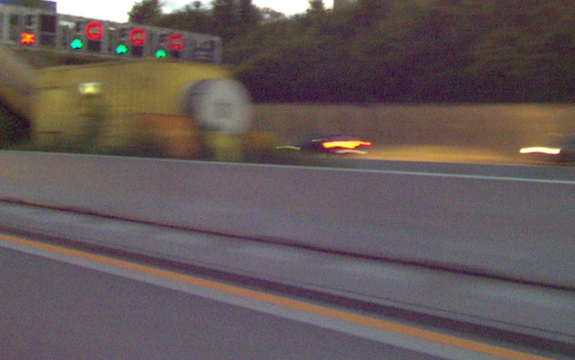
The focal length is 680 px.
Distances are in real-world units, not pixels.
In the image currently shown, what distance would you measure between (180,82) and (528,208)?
43.7ft

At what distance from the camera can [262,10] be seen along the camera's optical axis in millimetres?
69412

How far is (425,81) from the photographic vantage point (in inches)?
1673

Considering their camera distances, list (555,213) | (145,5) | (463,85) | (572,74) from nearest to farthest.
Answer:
(555,213), (572,74), (463,85), (145,5)

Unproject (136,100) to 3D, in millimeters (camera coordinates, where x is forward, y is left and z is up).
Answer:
(17955, 4001, 2060)

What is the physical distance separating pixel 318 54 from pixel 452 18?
1246cm

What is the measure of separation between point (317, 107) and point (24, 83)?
24.1 m

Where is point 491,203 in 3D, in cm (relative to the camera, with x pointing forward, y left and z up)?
(603, -179, -19)

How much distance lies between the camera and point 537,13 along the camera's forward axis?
40.8m

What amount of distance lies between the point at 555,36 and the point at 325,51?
54.2ft

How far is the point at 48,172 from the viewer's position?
1095 centimetres

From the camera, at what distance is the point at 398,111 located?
40306 mm

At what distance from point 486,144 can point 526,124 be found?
241cm

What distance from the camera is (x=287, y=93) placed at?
161ft

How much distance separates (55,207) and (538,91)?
106 ft

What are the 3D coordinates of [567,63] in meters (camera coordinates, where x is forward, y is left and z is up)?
(36.95, -15.40, 6.21)

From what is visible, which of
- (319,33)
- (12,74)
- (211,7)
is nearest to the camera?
(12,74)

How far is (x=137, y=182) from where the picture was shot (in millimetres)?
9401

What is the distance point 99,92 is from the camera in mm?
19023

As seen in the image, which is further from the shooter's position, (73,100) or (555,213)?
(73,100)

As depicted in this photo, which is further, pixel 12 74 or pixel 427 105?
pixel 427 105

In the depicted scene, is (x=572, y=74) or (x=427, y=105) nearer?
(x=572, y=74)

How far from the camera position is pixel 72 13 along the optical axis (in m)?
45.3
